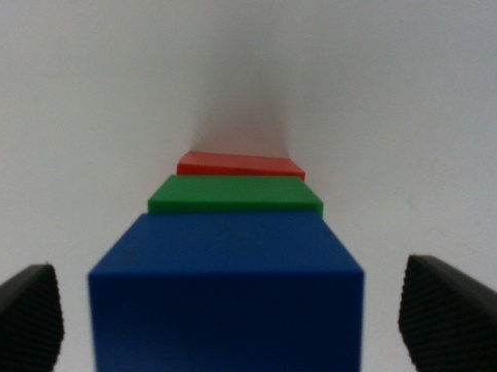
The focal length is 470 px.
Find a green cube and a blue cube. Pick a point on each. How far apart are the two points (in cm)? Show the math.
Green cube: pixel (188, 192), depth ≈ 16.0 cm
Blue cube: pixel (226, 289), depth ≈ 10.1 cm
Difference across the image ≈ 2.3 cm
Depth difference = 16.0 - 10.1 = 5.9 cm
Straight-line distance = √(difference across the image² + depth difference²) = √(2.3² + 5.9²) = 6.3 cm
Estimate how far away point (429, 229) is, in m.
0.232
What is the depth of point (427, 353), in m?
0.107
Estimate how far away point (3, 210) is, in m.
0.236
